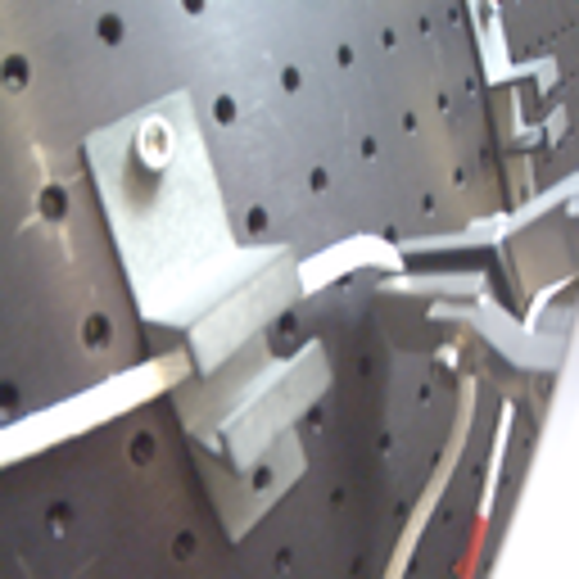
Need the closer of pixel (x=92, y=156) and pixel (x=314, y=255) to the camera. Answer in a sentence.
Pixel (x=92, y=156) is closest.
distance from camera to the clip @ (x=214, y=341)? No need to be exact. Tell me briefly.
Depth: 9 cm.
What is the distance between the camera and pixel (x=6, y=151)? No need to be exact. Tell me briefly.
Roughly 9 cm.
